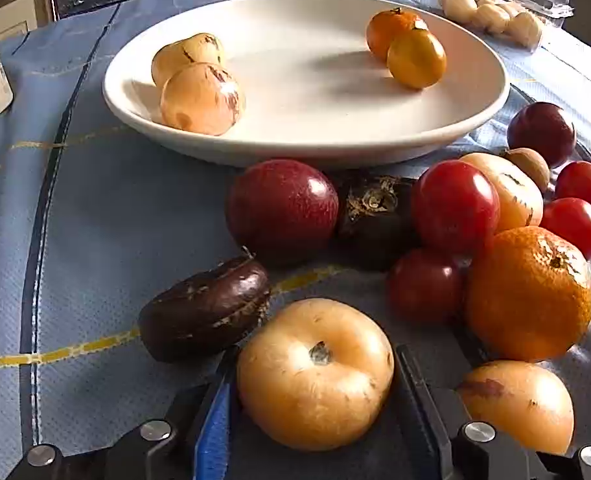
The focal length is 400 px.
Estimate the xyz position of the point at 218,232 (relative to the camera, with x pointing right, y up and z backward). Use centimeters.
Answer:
(-3.3, 0.3, -16.8)

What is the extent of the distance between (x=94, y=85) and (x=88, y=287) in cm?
21.6

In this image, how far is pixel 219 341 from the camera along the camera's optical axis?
0.359ft

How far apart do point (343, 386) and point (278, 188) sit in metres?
0.070

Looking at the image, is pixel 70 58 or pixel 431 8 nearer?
pixel 70 58

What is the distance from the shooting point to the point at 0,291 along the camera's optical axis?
0.486 ft

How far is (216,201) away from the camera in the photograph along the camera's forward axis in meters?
0.181

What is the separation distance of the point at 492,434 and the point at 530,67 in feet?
1.197

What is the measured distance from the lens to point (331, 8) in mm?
312

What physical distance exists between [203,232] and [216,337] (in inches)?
2.76

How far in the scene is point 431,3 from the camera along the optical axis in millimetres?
414

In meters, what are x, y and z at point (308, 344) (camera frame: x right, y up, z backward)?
(0.003, -0.028, -0.103)

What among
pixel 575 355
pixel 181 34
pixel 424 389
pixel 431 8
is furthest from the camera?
pixel 431 8

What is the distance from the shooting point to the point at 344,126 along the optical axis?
20.9 cm

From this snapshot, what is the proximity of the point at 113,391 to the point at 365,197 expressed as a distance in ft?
0.391

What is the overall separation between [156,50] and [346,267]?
217 millimetres

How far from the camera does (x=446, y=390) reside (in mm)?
90

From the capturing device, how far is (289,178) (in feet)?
0.447

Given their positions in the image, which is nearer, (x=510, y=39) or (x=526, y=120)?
(x=526, y=120)

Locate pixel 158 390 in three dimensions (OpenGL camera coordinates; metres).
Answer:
(-0.047, -0.050, -0.122)

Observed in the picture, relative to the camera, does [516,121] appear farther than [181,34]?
No

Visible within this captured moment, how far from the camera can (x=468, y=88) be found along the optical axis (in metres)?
0.224

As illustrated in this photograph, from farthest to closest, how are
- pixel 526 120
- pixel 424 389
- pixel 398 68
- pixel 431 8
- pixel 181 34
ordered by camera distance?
pixel 431 8
pixel 181 34
pixel 398 68
pixel 526 120
pixel 424 389
